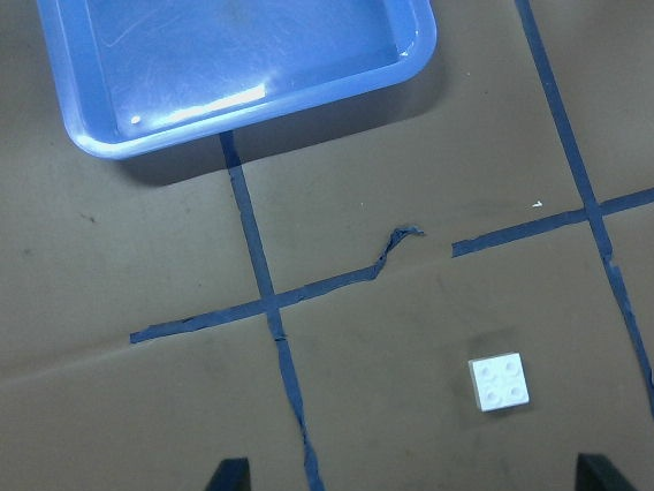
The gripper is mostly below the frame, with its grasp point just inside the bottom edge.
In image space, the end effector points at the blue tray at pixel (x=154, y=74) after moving up.
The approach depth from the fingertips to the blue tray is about 26.1 centimeters.
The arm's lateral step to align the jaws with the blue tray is 17.4 centimeters left.
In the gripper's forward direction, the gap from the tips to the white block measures 18.6 centimeters.
